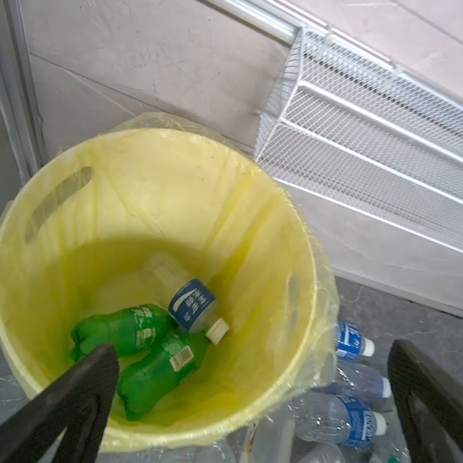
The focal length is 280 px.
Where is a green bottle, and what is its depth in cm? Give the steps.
Position in the image: (153, 376)
Edges: (146, 355), (175, 387)
Size in pixels = √((175 - 146)² + (387 - 355)²) = 43 px
Physical size ≈ 5.4 cm
Depth = focal length × physical size / size in pixels = 280 × 5.4 / 43 = 35.2 cm
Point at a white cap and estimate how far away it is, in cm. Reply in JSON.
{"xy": [220, 328], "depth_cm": 38.1}
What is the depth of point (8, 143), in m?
0.462
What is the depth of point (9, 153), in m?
0.473
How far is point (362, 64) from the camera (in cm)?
33.9
